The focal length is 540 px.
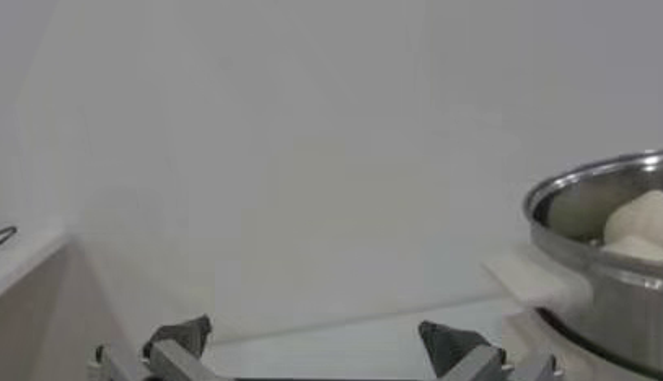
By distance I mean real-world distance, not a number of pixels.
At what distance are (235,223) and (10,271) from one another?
0.881 ft

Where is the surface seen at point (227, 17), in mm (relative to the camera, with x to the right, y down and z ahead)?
(-127, -209, 642)

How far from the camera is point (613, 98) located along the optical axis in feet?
2.26

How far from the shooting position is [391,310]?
74.1cm

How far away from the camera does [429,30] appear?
2.162ft

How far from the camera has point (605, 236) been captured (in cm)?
49.4

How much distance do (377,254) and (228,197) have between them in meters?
0.21

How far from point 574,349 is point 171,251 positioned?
50.8 centimetres

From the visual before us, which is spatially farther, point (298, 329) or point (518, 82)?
point (298, 329)

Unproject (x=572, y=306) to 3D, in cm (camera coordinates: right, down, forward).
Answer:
(15.4, 7.5, 35.2)

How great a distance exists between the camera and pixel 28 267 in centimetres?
58.5

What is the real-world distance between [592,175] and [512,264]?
0.17 meters

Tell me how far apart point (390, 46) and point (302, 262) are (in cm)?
30.0

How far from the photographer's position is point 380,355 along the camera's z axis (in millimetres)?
654

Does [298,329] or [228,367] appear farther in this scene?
[298,329]

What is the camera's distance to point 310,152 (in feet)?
2.25

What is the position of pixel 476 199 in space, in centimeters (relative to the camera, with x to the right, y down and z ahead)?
(18.7, 1.2, 71.1)

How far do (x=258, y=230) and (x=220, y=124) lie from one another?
0.15 meters

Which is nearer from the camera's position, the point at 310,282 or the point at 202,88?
the point at 202,88

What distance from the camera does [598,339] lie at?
1.146ft

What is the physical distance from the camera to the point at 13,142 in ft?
2.18
